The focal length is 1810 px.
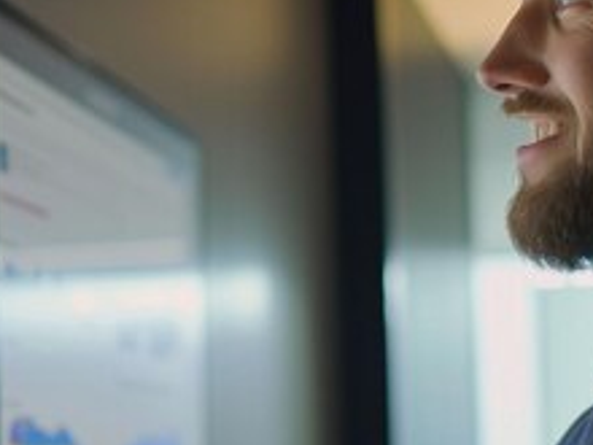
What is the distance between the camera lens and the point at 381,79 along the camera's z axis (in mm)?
3783

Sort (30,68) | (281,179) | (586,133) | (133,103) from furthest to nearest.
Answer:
(281,179)
(133,103)
(30,68)
(586,133)

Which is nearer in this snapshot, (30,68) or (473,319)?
(30,68)

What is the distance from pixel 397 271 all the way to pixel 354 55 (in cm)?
46

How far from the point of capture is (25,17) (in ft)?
6.50

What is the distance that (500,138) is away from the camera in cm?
377

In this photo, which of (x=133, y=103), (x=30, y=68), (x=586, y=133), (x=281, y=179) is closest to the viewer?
(x=586, y=133)

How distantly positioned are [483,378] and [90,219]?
5.61ft

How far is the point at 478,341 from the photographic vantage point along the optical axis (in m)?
3.73

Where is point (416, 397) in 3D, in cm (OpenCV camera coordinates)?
(25, 37, 379)

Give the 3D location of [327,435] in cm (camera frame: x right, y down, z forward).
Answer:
(6, 43, 364)

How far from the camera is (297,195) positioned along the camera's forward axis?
3.46 m

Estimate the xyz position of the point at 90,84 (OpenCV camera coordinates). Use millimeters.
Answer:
(-252, -168, 2202)

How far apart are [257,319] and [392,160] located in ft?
2.69

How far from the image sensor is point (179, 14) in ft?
8.79

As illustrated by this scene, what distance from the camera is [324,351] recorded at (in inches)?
143

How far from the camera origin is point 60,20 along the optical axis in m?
2.16

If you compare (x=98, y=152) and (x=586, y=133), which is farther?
(x=98, y=152)

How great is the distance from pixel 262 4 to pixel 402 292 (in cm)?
81

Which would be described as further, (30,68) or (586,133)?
(30,68)

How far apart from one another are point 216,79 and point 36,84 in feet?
2.93

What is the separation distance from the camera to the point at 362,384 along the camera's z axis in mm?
3715

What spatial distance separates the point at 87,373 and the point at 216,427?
2.14 ft
